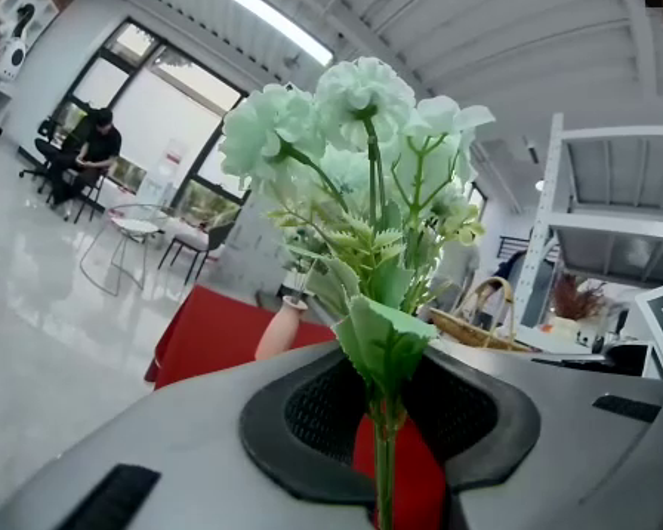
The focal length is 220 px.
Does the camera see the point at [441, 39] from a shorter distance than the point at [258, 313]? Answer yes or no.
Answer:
no
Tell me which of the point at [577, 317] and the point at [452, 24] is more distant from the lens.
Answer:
point at [452, 24]
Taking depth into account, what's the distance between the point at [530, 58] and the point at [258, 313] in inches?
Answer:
91.3
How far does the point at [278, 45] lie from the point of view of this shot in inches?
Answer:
78.7
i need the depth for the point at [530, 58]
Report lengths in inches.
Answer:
31.2
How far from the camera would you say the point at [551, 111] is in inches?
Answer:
41.7
